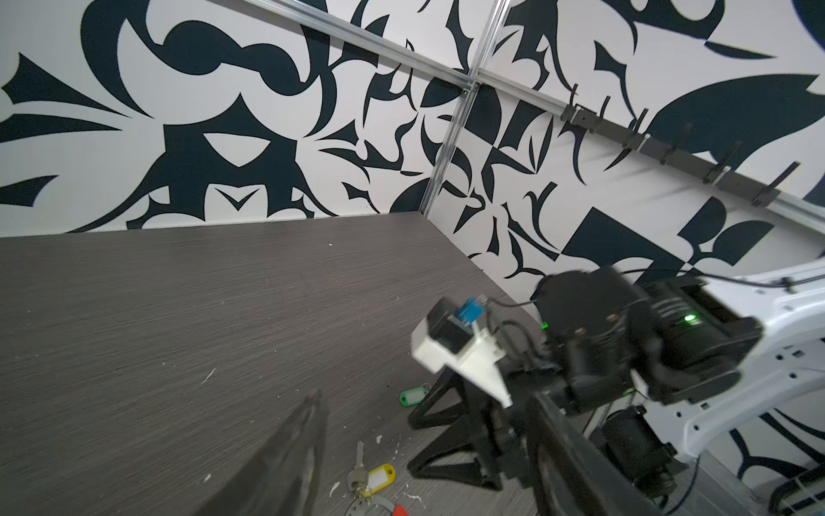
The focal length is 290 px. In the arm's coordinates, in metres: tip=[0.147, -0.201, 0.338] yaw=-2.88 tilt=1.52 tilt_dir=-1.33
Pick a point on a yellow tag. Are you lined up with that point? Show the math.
Yellow tag: pixel (382, 475)
Spot straight below the gripper: below the picture
Error right in the picture ≈ 0.067 m
Error up in the picture ≈ 0.128 m
Picture right, in the arm's axes = (cos(yaw), sin(yaw)) = (cos(-2.88), sin(-2.88)) = (-0.966, -0.259)
Picture up, in the arm's axes = (-sin(yaw), cos(yaw)) = (0.259, -0.966)
Move = error right × picture right + error up × picture up = 0.067 × (-0.966, -0.259) + 0.128 × (0.259, -0.966) = (-0.032, -0.141) m
Goal = tip + move = (0.147, -0.201) + (-0.032, -0.141) = (0.115, -0.342) m
Distance to move = √((-0.032)² + (-0.141)²) = 0.145 m
Lined up (within 0.02 m)? 0.145 ≥ 0.02, so no
